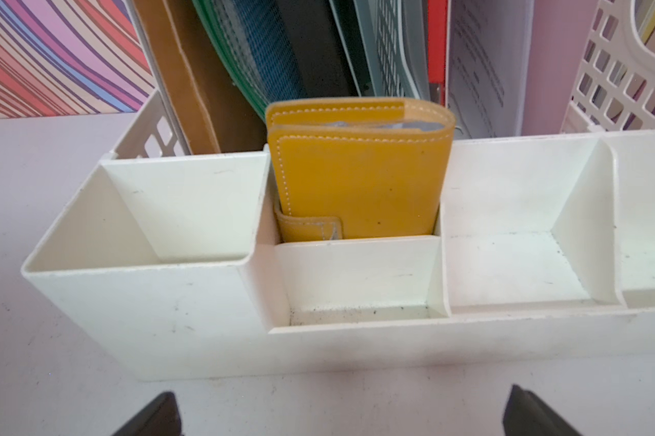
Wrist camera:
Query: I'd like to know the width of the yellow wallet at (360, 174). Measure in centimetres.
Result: That'd be about 7.0 centimeters.
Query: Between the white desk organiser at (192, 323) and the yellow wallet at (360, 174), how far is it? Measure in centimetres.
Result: Estimated: 8.9 centimeters.
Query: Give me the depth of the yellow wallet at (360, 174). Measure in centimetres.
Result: That's 14.1 centimeters.
